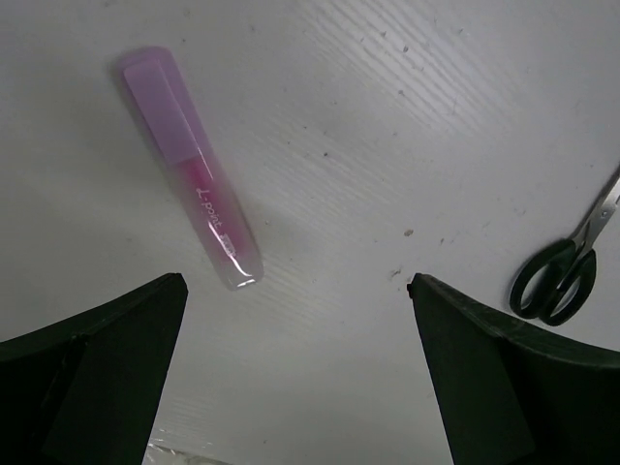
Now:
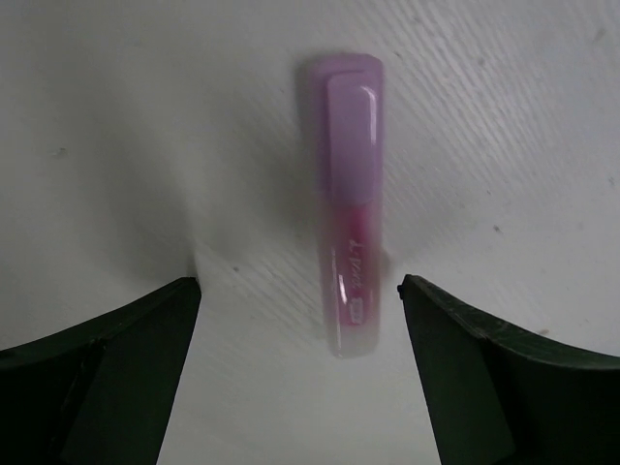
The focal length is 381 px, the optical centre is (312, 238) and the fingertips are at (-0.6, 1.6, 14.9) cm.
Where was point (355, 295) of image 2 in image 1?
[221, 233]
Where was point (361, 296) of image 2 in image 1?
[226, 233]
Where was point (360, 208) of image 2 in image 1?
[193, 162]
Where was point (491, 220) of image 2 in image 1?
[318, 149]
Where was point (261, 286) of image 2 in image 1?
[155, 249]
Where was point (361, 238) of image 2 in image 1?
[204, 186]
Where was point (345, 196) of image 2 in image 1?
[174, 156]
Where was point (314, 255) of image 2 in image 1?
[182, 211]
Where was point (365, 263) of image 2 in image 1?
[217, 205]
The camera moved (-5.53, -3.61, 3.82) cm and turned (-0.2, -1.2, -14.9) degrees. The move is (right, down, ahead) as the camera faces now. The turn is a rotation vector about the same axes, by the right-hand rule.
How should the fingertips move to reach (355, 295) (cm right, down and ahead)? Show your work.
In image 1: (221, 233)
Lens distortion: small
Without the rotation = (221, 233) rotated by (0.2, 1.2, 14.9) degrees = (234, 210)
Parallax in x = 234 - 355 = -121 px
Pixels from centre = 234 - 312 = -78 px
Depth = (focal length * move right - pixels from centre * move ahead) / parallax = (381 * (-5.53) - (-78) * 3.82) / (-121) = (-2106.93 - (-297.96)) / (-121) = -1808.97 / (-121) = 15.0 cm
Right of the camera = (x - centre x) * depth / focal length = (355 - 312) * 15.0 / 381 = 1.7 cm
Down from the camera = (y - centre y) * depth / focal length = (295 - 238) * 15.0 / 381 = 2.2 cm
Offset = (right, down, depth) - fingertips = (1.7, 2.2, 15.0) - (-0.6, 1.6, 14.9) = (2.3, 0.6, 0.1) cm
Between the fingers? maybe
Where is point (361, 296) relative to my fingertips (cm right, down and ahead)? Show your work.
In image 1: (226, 233)
Lens distortion: small
Without the rotation = (226, 233) rotated by (0.2, 1.2, 14.9) degrees = (239, 211)
Parallax in x = 239 - 361 = -122 px
Pixels from centre = 239 - 312 = -73 px
Depth = (focal length * move right - pixels from centre * move ahead) / parallax = (381 * (-5.53) - (-73) * 3.82) / (-122) = (-2106.93 - (-278.86)) / (-122) = -1828.07 / (-122) = 15.0 cm
Right of the camera = (x - centre x) * depth / focal length = (361 - 312) * 15.0 / 381 = 1.9 cm
Down from the camera = (y - centre y) * depth / focal length = (296 - 238) * 15.0 / 381 = 2.3 cm
Offset = (right, down, depth) - fingertips = (1.9, 2.3, 15.0) - (-0.6, 1.6, 14.9) = (2.5, 0.7, 0.1) cm
Between the fingers? maybe
